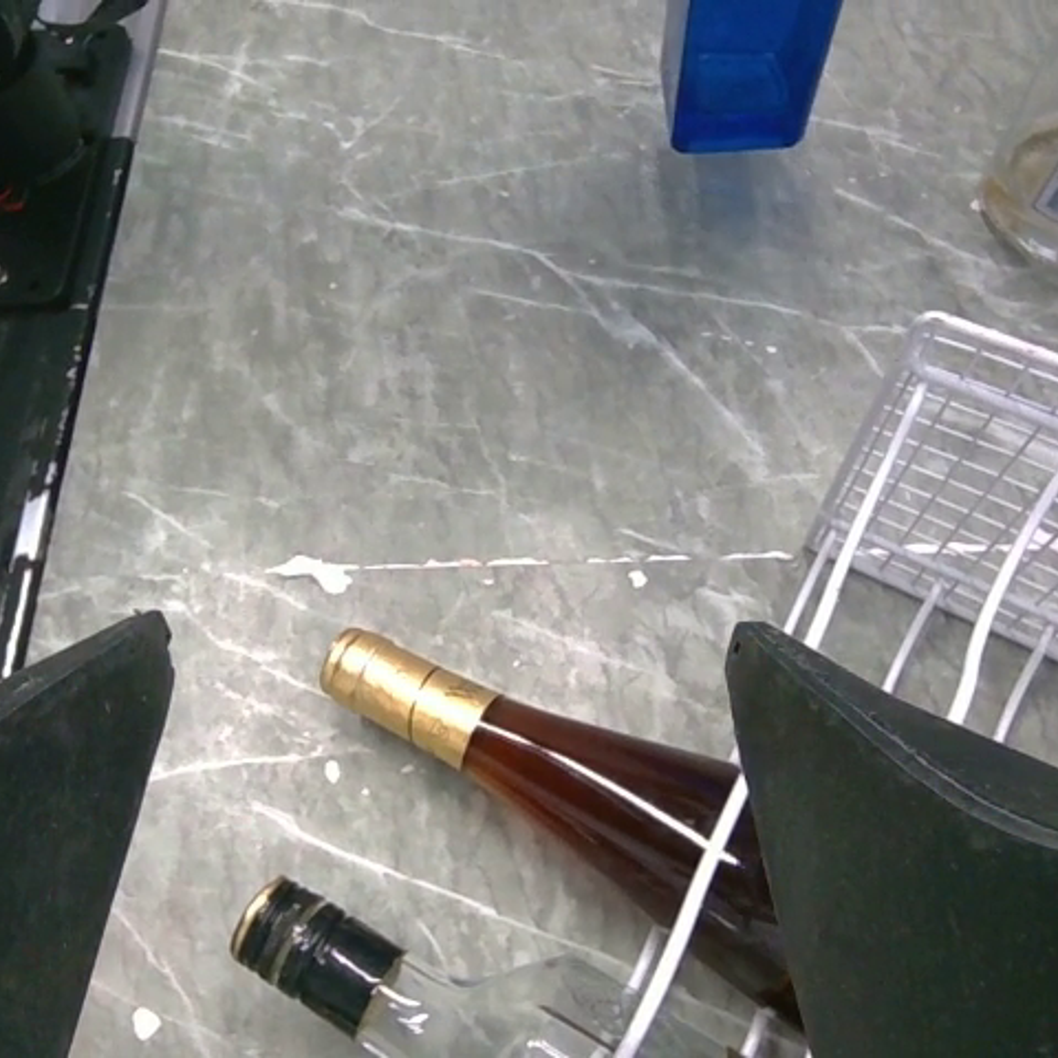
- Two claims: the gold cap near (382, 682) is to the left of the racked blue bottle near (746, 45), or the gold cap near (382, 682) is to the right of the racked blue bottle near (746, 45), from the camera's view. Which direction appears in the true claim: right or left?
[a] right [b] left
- [b]
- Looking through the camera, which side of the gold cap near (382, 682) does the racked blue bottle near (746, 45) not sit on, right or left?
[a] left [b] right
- [a]
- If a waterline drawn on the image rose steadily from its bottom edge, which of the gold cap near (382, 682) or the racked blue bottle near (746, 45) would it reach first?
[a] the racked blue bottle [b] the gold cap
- [b]
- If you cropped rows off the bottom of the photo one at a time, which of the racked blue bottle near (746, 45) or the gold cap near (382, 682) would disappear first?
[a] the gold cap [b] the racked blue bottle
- [a]
